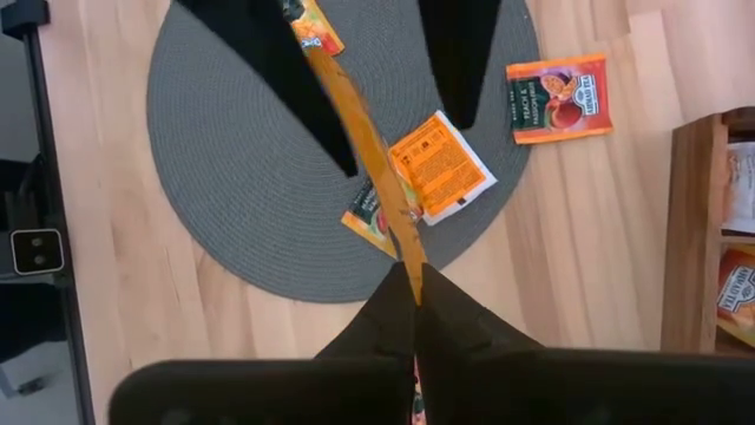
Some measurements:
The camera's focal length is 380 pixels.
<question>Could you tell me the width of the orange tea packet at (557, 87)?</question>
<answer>7.5cm</answer>
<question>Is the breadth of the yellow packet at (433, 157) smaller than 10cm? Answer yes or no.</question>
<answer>yes</answer>
